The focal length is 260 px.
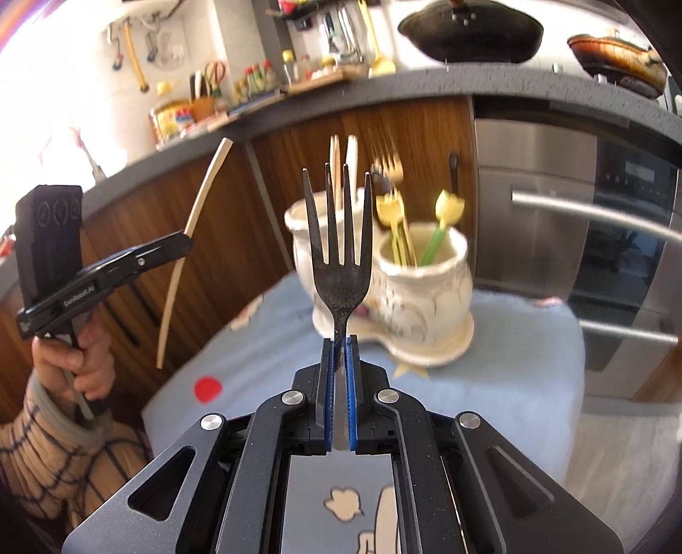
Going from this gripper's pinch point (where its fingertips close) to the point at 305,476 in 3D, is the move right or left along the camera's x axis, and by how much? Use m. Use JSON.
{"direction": "left", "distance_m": 0.031}

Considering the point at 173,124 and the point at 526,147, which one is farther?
the point at 173,124

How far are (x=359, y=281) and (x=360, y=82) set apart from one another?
356 mm

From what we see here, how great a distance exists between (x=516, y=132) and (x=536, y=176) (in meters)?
0.07

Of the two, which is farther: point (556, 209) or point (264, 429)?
point (556, 209)

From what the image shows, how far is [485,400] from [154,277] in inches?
21.18

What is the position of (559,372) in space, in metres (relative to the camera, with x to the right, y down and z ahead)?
(0.219, 0.091, 0.184)

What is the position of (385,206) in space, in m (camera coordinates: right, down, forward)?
(0.039, -0.067, 0.228)

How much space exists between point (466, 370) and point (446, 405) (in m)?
0.04

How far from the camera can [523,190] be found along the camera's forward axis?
310 millimetres

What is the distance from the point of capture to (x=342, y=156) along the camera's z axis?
1.444ft

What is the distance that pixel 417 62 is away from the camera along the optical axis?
643 millimetres

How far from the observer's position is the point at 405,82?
0.28m

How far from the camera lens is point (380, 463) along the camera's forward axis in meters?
0.18

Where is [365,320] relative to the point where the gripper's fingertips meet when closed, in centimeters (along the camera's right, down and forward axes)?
(2.3, 0.1, 12.3)

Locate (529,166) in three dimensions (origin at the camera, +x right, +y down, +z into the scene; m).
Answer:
(0.275, -0.168, 0.283)

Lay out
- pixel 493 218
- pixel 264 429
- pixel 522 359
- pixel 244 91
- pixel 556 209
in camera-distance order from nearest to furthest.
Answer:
pixel 264 429, pixel 522 359, pixel 556 209, pixel 493 218, pixel 244 91

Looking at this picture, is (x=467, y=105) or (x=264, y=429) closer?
(x=264, y=429)

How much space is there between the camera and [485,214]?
0.37 m

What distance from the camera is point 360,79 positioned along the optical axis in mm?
308

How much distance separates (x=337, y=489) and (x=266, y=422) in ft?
0.53

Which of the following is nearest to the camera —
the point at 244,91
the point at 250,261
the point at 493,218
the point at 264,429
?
the point at 264,429

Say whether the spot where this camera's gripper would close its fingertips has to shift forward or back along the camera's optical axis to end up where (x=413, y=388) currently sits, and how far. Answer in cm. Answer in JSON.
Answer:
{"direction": "forward", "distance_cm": 10.0}

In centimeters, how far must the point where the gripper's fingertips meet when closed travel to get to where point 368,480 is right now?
13.0

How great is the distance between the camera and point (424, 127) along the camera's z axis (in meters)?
0.34

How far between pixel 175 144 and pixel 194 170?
3.09 inches

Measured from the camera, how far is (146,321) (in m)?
0.40
